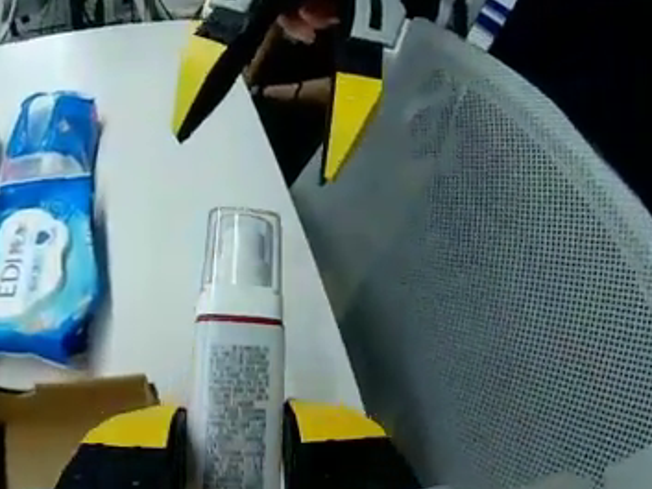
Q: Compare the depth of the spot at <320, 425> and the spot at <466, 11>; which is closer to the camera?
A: the spot at <320, 425>
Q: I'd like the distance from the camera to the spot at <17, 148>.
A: about 0.281 metres
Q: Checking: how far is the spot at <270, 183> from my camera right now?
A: about 0.404 metres
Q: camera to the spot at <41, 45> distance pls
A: about 0.500 metres
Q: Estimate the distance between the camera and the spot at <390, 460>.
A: about 0.078 metres
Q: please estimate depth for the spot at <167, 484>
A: about 0.065 metres
